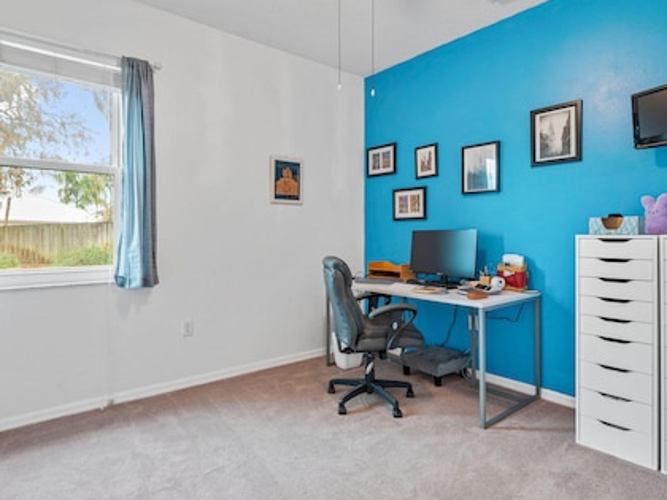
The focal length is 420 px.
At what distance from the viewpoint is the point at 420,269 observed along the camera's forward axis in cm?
348

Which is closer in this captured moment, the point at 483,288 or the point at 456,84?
the point at 483,288

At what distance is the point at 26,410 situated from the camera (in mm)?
2557

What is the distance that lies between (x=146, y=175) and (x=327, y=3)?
5.77 ft

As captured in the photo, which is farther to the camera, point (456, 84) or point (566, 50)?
point (456, 84)

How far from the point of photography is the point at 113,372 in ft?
9.41

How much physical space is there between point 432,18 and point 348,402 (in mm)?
2865

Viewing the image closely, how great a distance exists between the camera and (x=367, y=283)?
3457mm

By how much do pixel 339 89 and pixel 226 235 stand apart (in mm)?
1868

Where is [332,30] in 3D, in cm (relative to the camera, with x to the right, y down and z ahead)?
(-1, -177, 329)

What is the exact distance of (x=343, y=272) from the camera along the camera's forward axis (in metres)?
2.65

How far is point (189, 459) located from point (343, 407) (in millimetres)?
975

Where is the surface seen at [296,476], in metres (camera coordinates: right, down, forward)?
(-0.18, 1.09, 2.04)

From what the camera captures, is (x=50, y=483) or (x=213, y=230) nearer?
(x=50, y=483)

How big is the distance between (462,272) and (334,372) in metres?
1.35

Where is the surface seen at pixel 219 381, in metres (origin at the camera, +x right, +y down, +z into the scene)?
(-0.90, 1.03, 3.31)

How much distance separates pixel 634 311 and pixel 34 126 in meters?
3.63

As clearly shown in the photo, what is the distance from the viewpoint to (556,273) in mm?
2908

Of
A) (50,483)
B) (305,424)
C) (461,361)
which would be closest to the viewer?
(50,483)

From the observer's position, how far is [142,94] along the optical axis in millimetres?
2804

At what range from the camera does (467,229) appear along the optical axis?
3.34 metres

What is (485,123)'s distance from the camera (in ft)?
10.7

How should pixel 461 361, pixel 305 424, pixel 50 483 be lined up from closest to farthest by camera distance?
1. pixel 50 483
2. pixel 305 424
3. pixel 461 361
